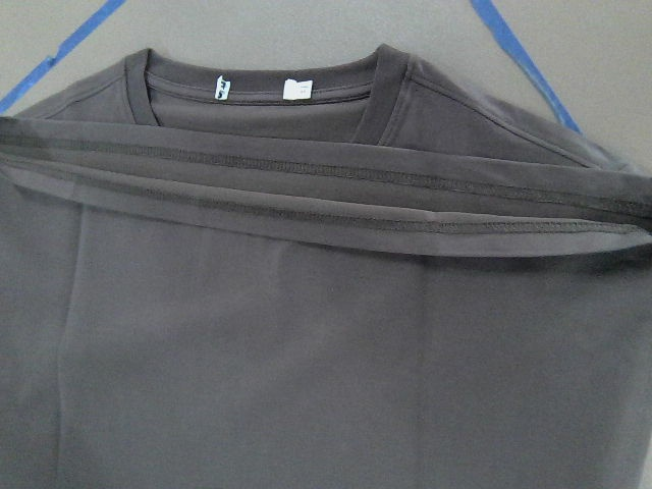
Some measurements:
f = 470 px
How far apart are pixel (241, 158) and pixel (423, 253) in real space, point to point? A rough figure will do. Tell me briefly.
The 3D distance between pixel (241, 158) and pixel (423, 253) comes to 13 cm.
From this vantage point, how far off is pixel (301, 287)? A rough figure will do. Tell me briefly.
From the lens, pixel (301, 287) is about 31 cm away.
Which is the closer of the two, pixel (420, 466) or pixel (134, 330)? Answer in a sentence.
Between pixel (420, 466) and pixel (134, 330), the one that comes first in depth is pixel (420, 466).
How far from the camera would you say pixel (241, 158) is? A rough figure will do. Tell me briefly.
The depth of pixel (241, 158) is 31 cm.
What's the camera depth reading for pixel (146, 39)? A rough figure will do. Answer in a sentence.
From the look of it, pixel (146, 39) is 34 cm from the camera.
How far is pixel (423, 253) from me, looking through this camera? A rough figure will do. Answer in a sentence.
From the look of it, pixel (423, 253) is 28 cm from the camera.
